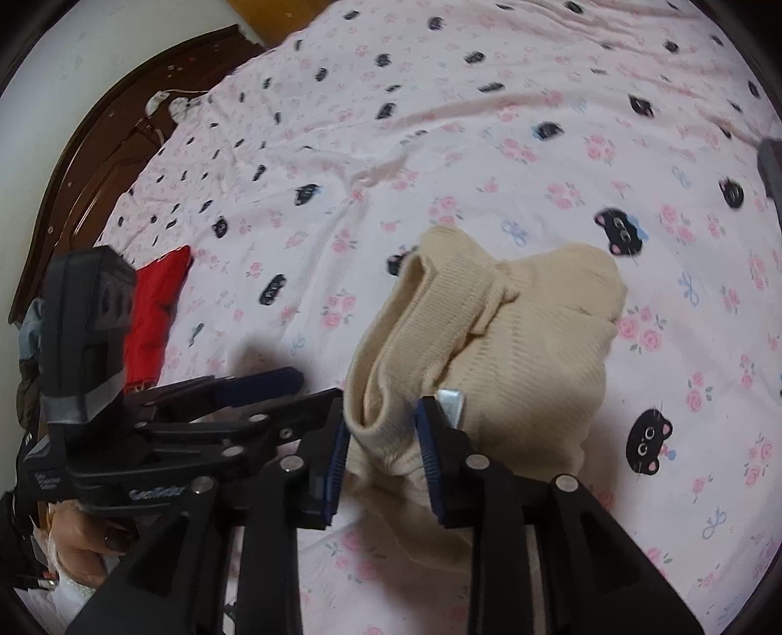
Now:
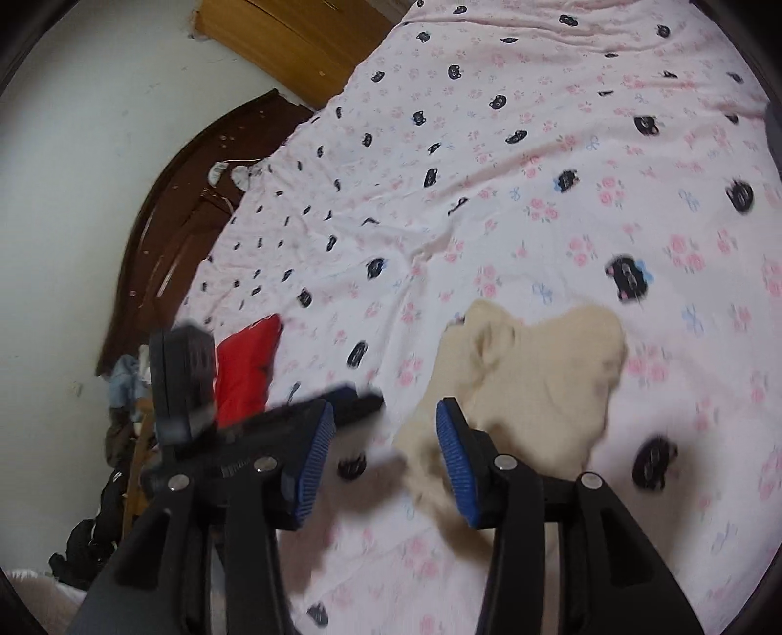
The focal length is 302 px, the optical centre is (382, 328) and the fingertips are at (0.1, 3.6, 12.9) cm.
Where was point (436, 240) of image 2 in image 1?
[384, 164]
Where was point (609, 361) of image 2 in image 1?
[610, 307]
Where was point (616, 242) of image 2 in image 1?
[605, 194]
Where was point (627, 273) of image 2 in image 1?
[619, 226]
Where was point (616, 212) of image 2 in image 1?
[605, 168]
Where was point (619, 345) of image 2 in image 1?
[620, 292]
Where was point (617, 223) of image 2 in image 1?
[606, 178]
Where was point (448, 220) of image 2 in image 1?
[402, 148]
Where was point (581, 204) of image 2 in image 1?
[564, 154]
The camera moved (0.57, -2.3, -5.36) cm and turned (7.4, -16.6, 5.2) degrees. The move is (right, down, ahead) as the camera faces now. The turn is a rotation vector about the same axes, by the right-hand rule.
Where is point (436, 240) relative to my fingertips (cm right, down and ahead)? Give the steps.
In image 1: (384, 164)
Lens distortion: too large to triangulate
Depth by eye: about 29.6 cm
Right of the camera: about 5.4 cm
Down from the camera: about -9.1 cm
Offset = (right, down, depth) - fingertips = (5.4, -9.1, 29.6) - (0.1, 3.6, 12.9) = (5.3, -12.7, 16.7) cm
Would the fingertips close on that exact spot? no
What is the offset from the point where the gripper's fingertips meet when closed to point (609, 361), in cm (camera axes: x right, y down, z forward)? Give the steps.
In image 1: (610, 307)
Lens distortion: large, but it mostly cancels out here
Corrected for the turn = (610, 307) rotated by (-7.4, 16.6, -5.2) degrees = (787, 313)
Parallax in x = 787 - 609 = 178 px
Pixels from centre = 787 - 382 = 405 px
Depth = (focal length * move right - pixels from centre * move ahead) / parallax = (302 * 0.57 - 405 * (-5.36)) / 178 = (172.14 - (-2170.8)) / 178 = 2342.94 / 178 = 13.2 cm
Right of the camera: about 12.6 cm
Down from the camera: about 1.8 cm
Offset = (right, down, depth) - fingertips = (12.6, 1.8, 13.2) - (0.1, 3.6, 12.9) = (12.5, -1.8, 0.3) cm
Would the fingertips close on that exact spot? no
